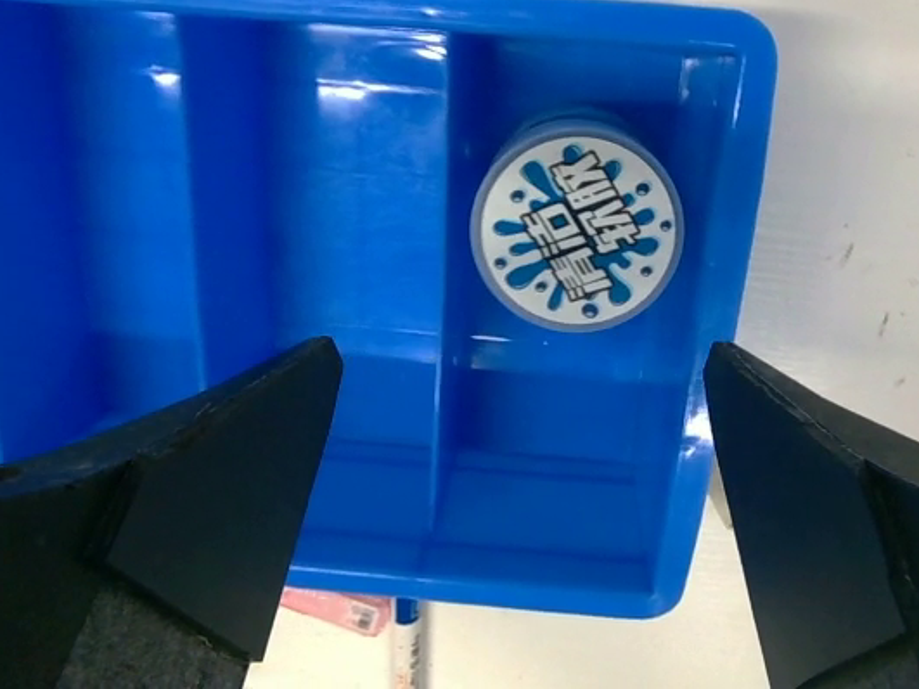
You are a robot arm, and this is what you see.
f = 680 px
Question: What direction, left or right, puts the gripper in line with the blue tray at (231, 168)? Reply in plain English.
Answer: Should be left.

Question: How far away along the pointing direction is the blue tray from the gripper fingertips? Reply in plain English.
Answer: Roughly 9.9 cm ahead of the tips.

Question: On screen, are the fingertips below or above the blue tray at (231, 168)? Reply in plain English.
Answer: The fingertips appear below the blue tray at (231, 168) in the photo.

